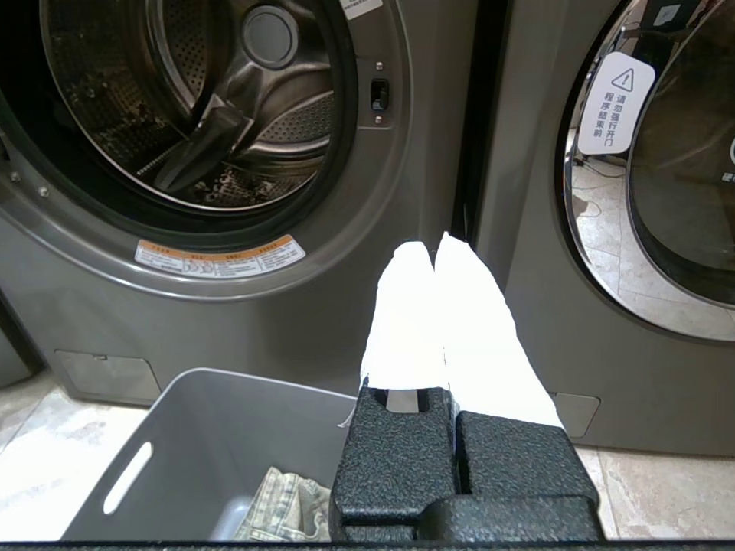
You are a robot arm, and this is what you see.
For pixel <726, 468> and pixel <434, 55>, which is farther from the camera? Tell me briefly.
Pixel <726, 468>, by depth.
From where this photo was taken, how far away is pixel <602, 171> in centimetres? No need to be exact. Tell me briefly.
52 cm or so.
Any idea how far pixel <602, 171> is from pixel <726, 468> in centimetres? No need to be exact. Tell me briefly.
approx 64 cm
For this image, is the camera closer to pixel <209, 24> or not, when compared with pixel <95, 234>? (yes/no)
No
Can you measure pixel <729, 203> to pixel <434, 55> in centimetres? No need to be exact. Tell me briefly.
roughly 37 cm
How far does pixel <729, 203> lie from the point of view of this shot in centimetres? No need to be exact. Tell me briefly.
Maybe 53 cm.
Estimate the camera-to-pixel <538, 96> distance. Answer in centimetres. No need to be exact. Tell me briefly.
That's 49 cm.
